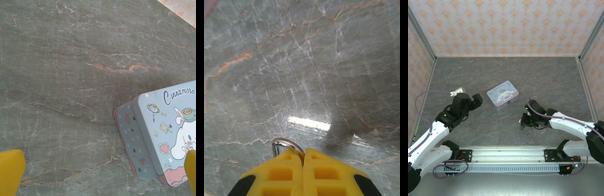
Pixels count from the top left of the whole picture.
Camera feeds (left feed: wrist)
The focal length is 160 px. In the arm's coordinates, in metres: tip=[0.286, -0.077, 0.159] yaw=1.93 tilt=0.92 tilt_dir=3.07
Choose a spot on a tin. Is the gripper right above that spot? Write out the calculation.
Tin: at (178, 130)
Going straight down, the gripper lands at: (53, 158)
Gap right in the picture ≈ 0.159 m
Gap up in the picture ≈ 0.036 m
Picture right, in the arm's axes = (cos(yaw), sin(yaw)) = (cos(1.93), sin(1.93)) = (-0.352, 0.936)
Picture up, in the arm's axes = (-sin(yaw), cos(yaw)) = (-0.936, -0.352)
Move = gap right × picture right + gap up × picture up = 0.159 × (-0.352, 0.936) + 0.036 × (-0.936, -0.352) = (-0.090, 0.136) m
Target = tip + move = (0.286, -0.077) + (-0.090, 0.136) = (0.196, 0.059) m
Length of the move = √((-0.090)² + 0.136²) = 0.163 m
Lined up (within 0.02 m)? 0.163 ≥ 0.02, so no
